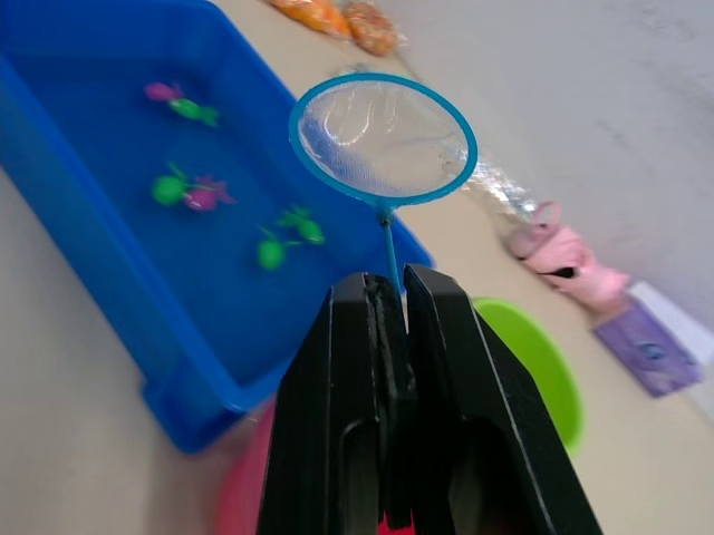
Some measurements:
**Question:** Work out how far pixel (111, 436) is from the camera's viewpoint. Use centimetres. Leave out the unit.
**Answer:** 21.0

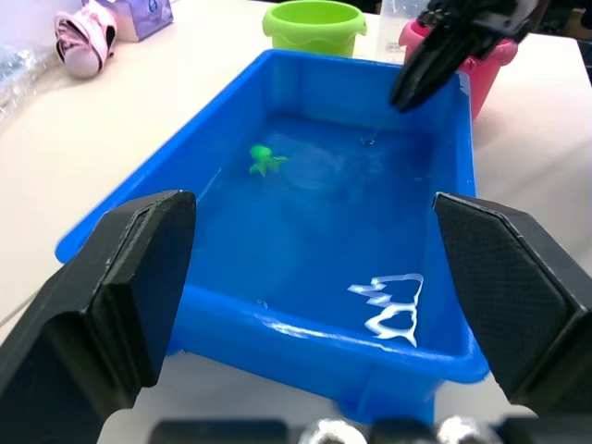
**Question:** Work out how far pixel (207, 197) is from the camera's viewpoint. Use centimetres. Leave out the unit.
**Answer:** 27.8

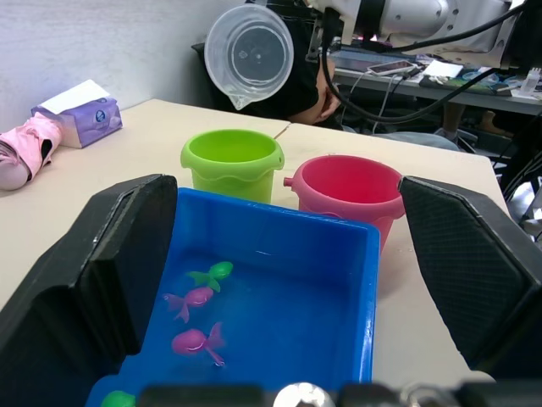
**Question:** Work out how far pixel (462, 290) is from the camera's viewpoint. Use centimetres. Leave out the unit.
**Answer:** 6.9

